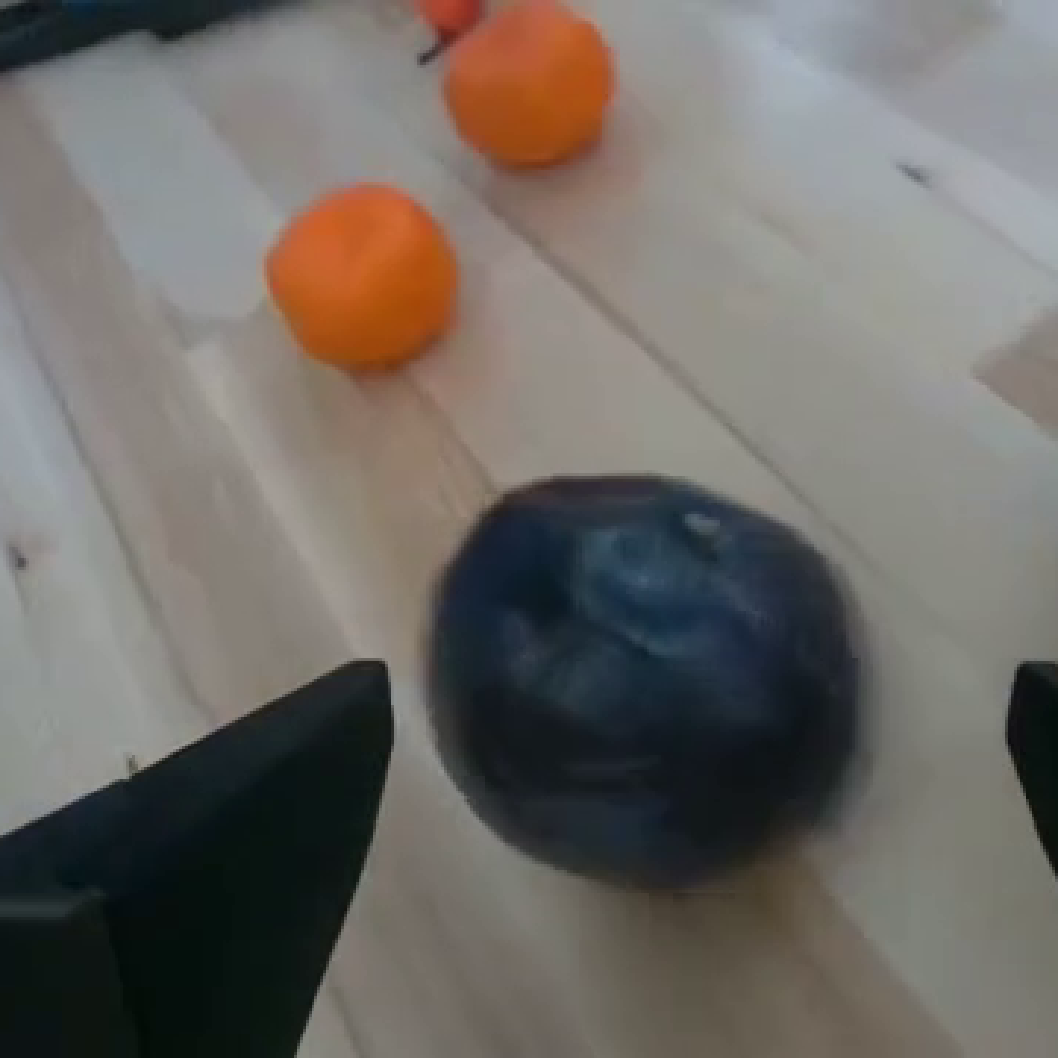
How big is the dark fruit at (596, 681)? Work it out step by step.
Real size ~ 5.7 cm
Edges: (433, 681), (856, 681)
Apparent size = 856 - 433 = 423 px
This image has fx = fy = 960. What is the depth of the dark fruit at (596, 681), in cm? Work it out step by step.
Distance = focal length * real size / apparent size = 960 * 5.7 / 423 = 12.9 cm
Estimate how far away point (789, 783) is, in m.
0.117
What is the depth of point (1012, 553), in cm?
17.1
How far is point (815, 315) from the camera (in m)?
0.210
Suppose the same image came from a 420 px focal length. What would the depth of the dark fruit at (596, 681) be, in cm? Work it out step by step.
Distance = focal length * real size / apparent size = 420 * 5.7 / 423 = 5.7 cm
